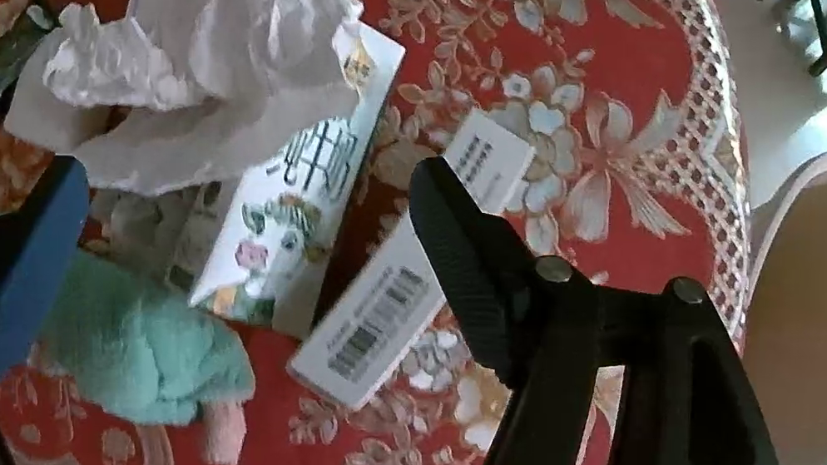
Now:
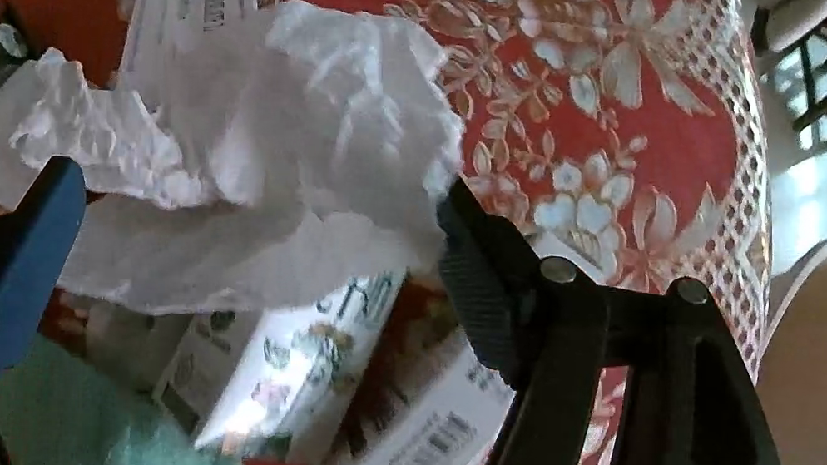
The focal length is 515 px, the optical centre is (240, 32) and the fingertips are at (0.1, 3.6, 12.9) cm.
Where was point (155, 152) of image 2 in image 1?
[151, 62]
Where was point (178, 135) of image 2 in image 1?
[168, 50]
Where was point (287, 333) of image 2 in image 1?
[261, 199]
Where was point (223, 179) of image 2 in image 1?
[200, 74]
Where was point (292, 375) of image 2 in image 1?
[268, 239]
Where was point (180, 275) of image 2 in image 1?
[176, 164]
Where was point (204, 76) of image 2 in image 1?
[183, 1]
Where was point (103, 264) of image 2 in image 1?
[119, 166]
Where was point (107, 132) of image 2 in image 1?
[114, 50]
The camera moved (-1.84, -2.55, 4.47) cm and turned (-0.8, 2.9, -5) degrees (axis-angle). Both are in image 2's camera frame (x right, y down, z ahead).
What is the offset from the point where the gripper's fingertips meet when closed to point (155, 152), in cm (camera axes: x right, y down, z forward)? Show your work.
In image 1: (151, 62)
Lens distortion: small
Without the rotation = (151, 62) rotated by (0.8, -2.9, 5) degrees = (122, 46)
Parallax in y = 46 - 152 = -106 px
Pixels from centre = 46 - 32 = 14 px
Depth = (focal length * move down - pixels from centre * move ahead) / parallax = (515 * (-2.55) - 14 * 4.47) / (-106) = (-1313.25 - 62.58) / (-106) = -1375.83 / (-106) = 13.0 cm
Right of the camera = (x - centre x) * depth / focal length = (155 - 240) * 13.0 / 515 = -2.1 cm
Down from the camera = (y - centre y) * depth / focal length = (152 - 32) * 13.0 / 515 = 3.0 cm
From the fingertips = (right, down, depth) - fingertips = (-2.1, 3.0, 13.0) - (0.1, 3.6, 12.9) = (-2.2, -0.6, 0.1) cm
Would the fingertips close on that exact spot? maybe
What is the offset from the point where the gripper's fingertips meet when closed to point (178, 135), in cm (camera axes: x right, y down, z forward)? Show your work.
In image 1: (168, 50)
Lens distortion: small
Without the rotation = (168, 50) rotated by (0.8, -2.9, 5) degrees = (140, 35)
Parallax in y = 35 - 135 = -100 px
Pixels from centre = 35 - 32 = 3 px
Depth = (focal length * move down - pixels from centre * move ahead) / parallax = (515 * (-2.55) - 3 * 4.47) / (-100) = (-1313.25 - 13.41) / (-100) = -1326.66 / (-100) = 13.3 cm
Right of the camera = (x - centre x) * depth / focal length = (178 - 240) * 13.3 / 515 = -1.6 cm
Down from the camera = (y - centre y) * depth / focal length = (135 - 32) * 13.3 / 515 = 2.7 cm
From the fingertips = (right, down, depth) - fingertips = (-1.6, 2.7, 13.3) - (0.1, 3.6, 12.9) = (-1.7, -0.9, 0.4) cm
Would the fingertips close on that exact spot? maybe
